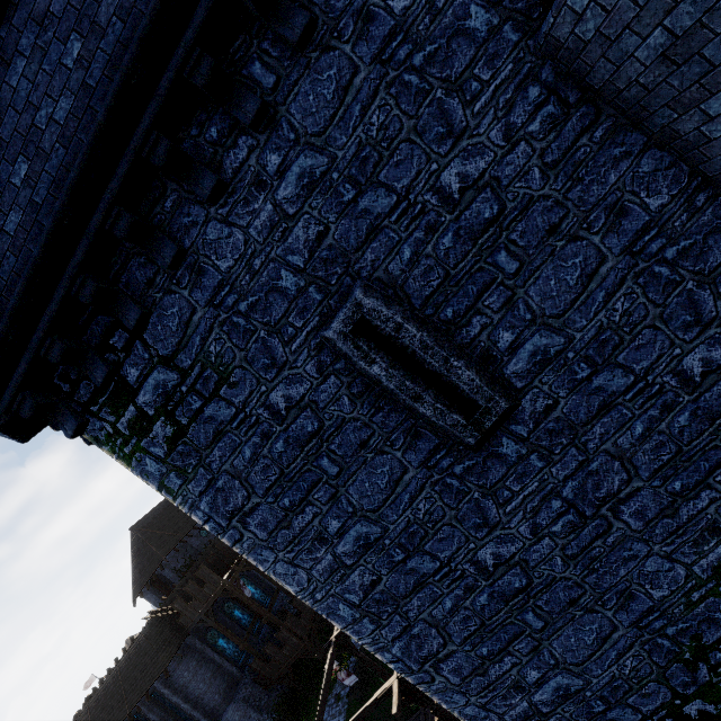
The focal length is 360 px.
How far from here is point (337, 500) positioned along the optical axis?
512 centimetres

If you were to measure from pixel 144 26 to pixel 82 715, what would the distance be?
166 ft

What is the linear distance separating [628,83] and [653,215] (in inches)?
53.5

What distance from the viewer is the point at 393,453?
16.0 feet

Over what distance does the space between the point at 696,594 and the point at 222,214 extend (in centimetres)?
787

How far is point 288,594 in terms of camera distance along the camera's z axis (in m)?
31.3

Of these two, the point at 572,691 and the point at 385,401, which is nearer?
the point at 385,401

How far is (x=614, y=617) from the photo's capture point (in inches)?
193

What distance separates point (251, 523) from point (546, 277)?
523 centimetres

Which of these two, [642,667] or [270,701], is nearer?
[642,667]

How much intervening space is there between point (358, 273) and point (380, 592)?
15.0ft

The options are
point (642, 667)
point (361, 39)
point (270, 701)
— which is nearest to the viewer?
point (361, 39)

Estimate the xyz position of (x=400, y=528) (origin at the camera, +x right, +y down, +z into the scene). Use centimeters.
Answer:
(56, 237, 507)

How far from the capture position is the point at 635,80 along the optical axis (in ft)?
11.2

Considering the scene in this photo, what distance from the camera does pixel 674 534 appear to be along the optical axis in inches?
181

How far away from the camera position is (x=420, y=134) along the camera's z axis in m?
4.14

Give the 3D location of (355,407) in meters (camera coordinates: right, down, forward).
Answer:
(-0.07, 0.63, 4.83)

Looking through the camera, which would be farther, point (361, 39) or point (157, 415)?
point (157, 415)

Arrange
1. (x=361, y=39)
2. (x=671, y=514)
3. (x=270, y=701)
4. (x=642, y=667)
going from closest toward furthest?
(x=361, y=39), (x=671, y=514), (x=642, y=667), (x=270, y=701)

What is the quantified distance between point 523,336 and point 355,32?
3.97m

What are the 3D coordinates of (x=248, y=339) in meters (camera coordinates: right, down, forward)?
(-1.51, -0.28, 4.85)

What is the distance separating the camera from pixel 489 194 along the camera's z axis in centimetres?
417

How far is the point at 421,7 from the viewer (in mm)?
3922
